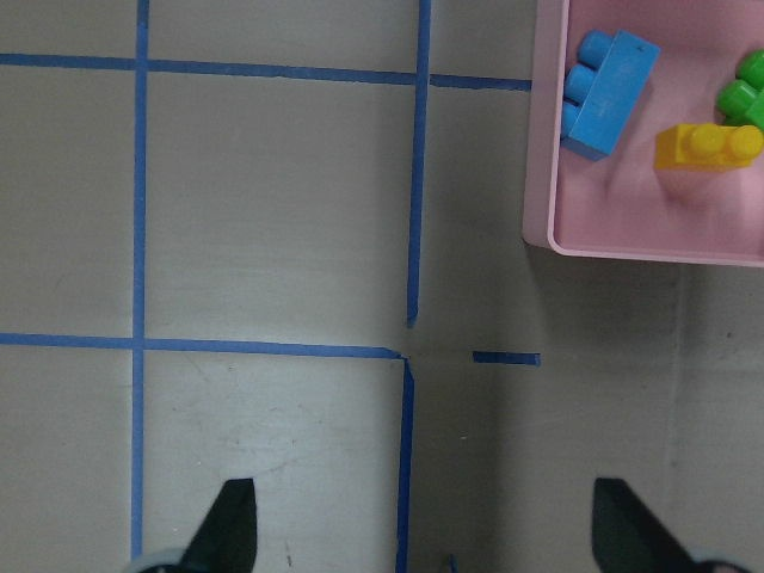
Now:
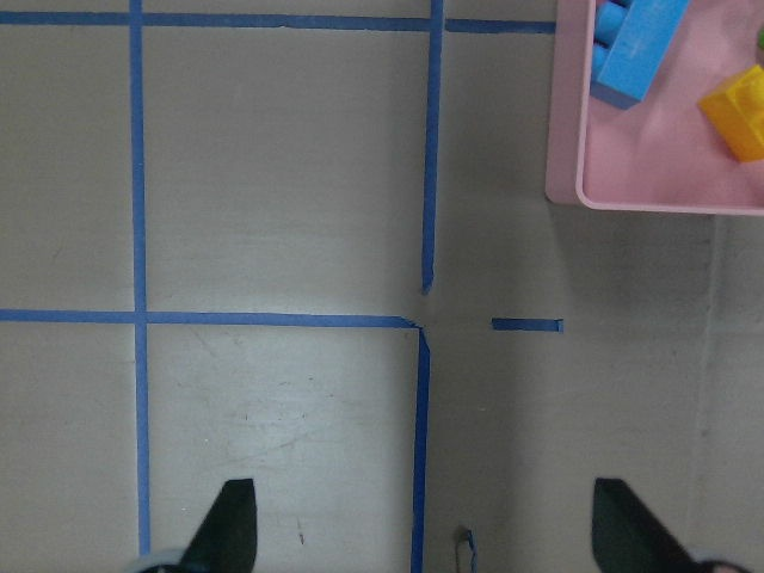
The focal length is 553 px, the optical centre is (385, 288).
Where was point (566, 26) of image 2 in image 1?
[540, 85]
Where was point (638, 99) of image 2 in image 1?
[606, 153]
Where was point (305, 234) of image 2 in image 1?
[297, 269]
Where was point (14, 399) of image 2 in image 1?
[15, 420]
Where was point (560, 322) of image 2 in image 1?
[537, 356]
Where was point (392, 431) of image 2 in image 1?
[376, 457]
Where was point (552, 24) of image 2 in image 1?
[528, 82]
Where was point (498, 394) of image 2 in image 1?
[477, 423]
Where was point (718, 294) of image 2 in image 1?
[684, 332]
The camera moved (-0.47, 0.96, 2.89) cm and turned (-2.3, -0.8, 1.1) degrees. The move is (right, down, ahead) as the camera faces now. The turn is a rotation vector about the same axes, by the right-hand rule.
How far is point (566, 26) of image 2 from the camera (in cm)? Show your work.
Same point in image 1: (540, 85)
Lens distortion: small
Corrected for the turn = (540, 85) rotated by (2.3, 0.8, -1.1) degrees = (547, 55)
Disparity in y = 55 - 26 = 29 px
Pixels from centre = 55 - 288 = -233 px
Depth = (focal length * move down - pixels from centre * move ahead) / disparity = (553 * 0.96 - (-233) * 2.89) / 29 = (530.88 - (-673.37)) / 29 = 1204.25 / 29 = 41.5 cm
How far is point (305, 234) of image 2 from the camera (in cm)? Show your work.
Same point in image 1: (297, 269)
Lens distortion: small
Corrected for the turn = (297, 269) rotated by (2.3, 0.8, -1.1) degrees = (304, 248)
Disparity in y = 248 - 234 = 14 px
Pixels from centre = 248 - 288 = -40 px
Depth = (focal length * move down - pixels from centre * move ahead) / disparity = (553 * 0.96 - (-40) * 2.89) / 14 = (530.88 - (-115.6)) / 14 = 646.48 / 14 = 46.2 cm
